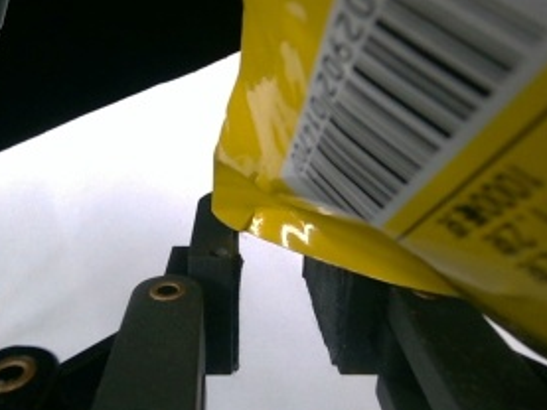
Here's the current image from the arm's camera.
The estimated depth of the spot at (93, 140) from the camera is 35.2 cm.
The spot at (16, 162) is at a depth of 34.4 cm.
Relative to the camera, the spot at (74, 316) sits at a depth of 23.7 cm.
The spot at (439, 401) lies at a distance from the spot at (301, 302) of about 17.0 cm.
